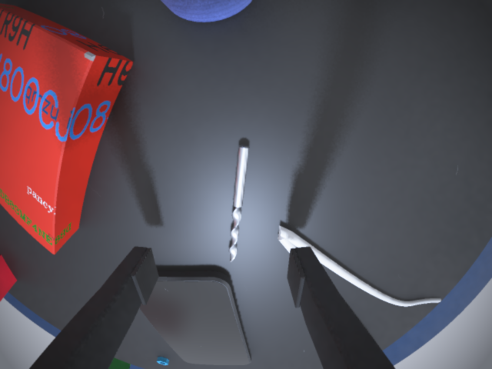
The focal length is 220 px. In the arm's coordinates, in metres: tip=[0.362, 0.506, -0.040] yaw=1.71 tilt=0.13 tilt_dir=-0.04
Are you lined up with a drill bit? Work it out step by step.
Drill bit: pixel (238, 196)
Where the gripper would land: (223, 237)
Offset right in the image ≈ 0.009 m
Offset up in the image ≈ 0.026 m
Image right, in the arm's axes = (cos(yaw), sin(yaw)) = (cos(1.71), sin(1.71)) = (-0.139, 0.990)
Image up, in the arm's axes = (-sin(yaw), cos(yaw)) = (-0.990, -0.139)
Move = offset right × image right + offset up × image up = 0.009 × (-0.139, 0.990) + 0.026 × (-0.990, -0.139) = (-0.027, 0.005) m
New position = tip + move = (0.362, 0.506) + (-0.027, 0.005) = (0.335, 0.511) m
Distance to move = √((-0.027)² + 0.005²) = 0.027 m
Lined up (within 0.02 m)? 0.027 ≥ 0.02, so no
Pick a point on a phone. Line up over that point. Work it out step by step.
Phone: pixel (198, 317)
Where the gripper would land: (223, 237)
Offset right in the image ≈ -0.023 m
Offset up in the image ≈ -0.069 m
Image right, in the arm's axes = (cos(yaw), sin(yaw)) = (cos(1.71), sin(1.71)) = (-0.139, 0.990)
Image up, in the arm's axes = (-sin(yaw), cos(yaw)) = (-0.990, -0.139)
Move = offset right × image right + offset up × image up = -0.023 × (-0.139, 0.990) + (-0.069) × (-0.990, -0.139) = (0.072, -0.013) m
New position = tip + move = (0.362, 0.506) + (0.072, -0.013) = (0.434, 0.493) m
Distance to move = √(0.072² + (-0.013)²) = 0.073 m
Lined up before moving (within 0.02 m)? 0.073 ≥ 0.02, so no
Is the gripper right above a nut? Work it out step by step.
Nut: pixel (163, 360)
Where the gripper would land: (223, 237)
Offset right in the image ≈ -0.090 m
Offset up in the image ≈ -0.200 m
Image right, in the arm's axes = (cos(yaw), sin(yaw)) = (cos(1.71), sin(1.71)) = (-0.139, 0.990)
Image up, in the arm's axes = (-sin(yaw), cos(yaw)) = (-0.990, -0.139)
Move = offset right × image right + offset up × image up = -0.090 × (-0.139, 0.990) + (-0.200) × (-0.990, -0.139) = (0.211, -0.061) m
New position = tip + move = (0.362, 0.506) + (0.211, -0.061) = (0.573, 0.445) m
Distance to move = √(0.211² + (-0.061)²) = 0.220 m
Lined up (within 0.02 m)? 0.220 ≥ 0.02, so no
